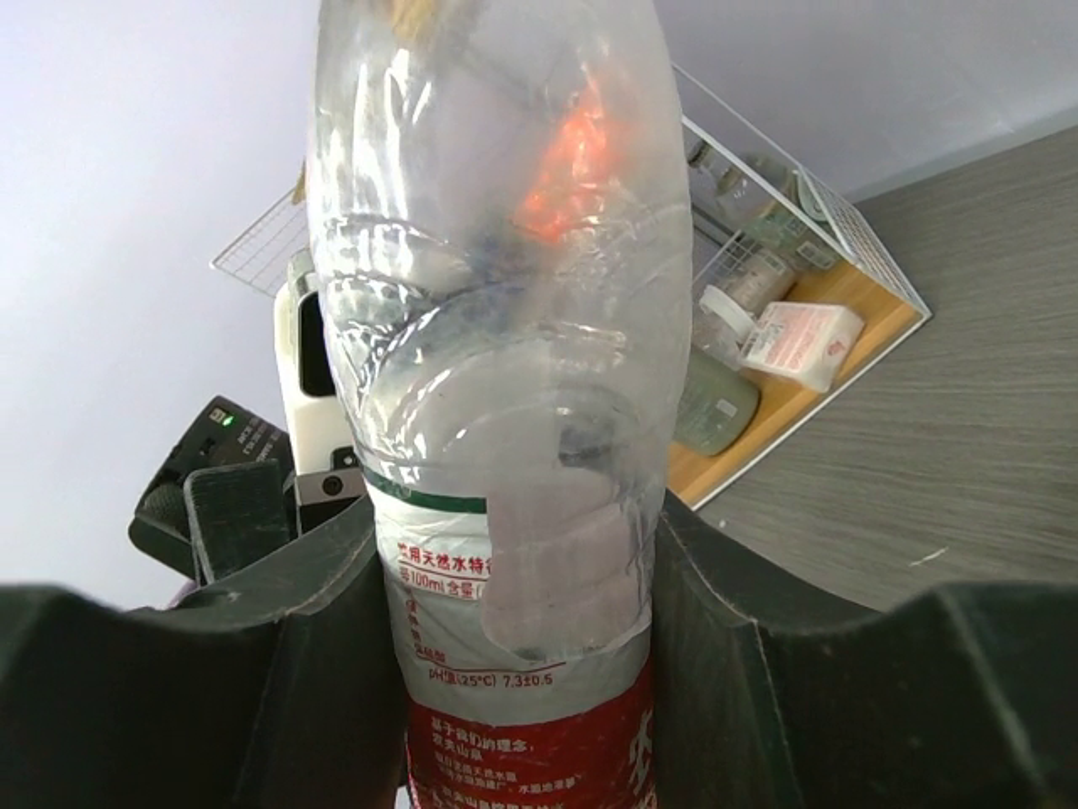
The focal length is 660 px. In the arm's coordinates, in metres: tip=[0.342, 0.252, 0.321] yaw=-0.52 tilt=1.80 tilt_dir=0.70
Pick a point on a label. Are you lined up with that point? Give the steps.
Label: pixel (575, 750)
Spot straight below the gripper: right of the image
Error right in the image: about -0.002 m
Error up in the image: about -0.061 m
Image right, in the arm's axes = (cos(yaw), sin(yaw)) = (cos(-0.52), sin(-0.52)) = (0.868, -0.497)
Image up, in the arm's axes = (-sin(yaw), cos(yaw)) = (0.497, 0.868)
Move = error right * image right + error up * image up = -0.002 * (0.868, -0.497) + (-0.061) * (0.497, 0.868) = (-0.032, -0.052) m
New position = tip + move = (0.342, 0.252) + (-0.032, -0.052) = (0.310, 0.200) m
Length of the move = sqrt((-0.032)^2 + (-0.052)^2) = 0.061 m
Lined up (within 0.02 m)? 0.061 >= 0.02, so no
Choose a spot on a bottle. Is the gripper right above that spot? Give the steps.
Bottle: pixel (499, 214)
Spot straight below the gripper: right of the image
Error right in the image: about 0.053 m, ignoring height (the point only appears left of the landing spot because of the viewpoint)
Error up in the image: about -0.038 m
Image right, in the arm's axes = (cos(yaw), sin(yaw)) = (cos(-0.52), sin(-0.52)) = (0.868, -0.497)
Image up, in the arm's axes = (-sin(yaw), cos(yaw)) = (0.497, 0.868)
Move = error right * image right + error up * image up = 0.053 * (0.868, -0.497) + (-0.038) * (0.497, 0.868) = (0.027, -0.059) m
New position = tip + move = (0.342, 0.252) + (0.027, -0.059) = (0.369, 0.193) m
Length of the move = sqrt(0.027^2 + (-0.059)^2) = 0.065 m
Lined up (within 0.02 m)? 0.065 >= 0.02, so no
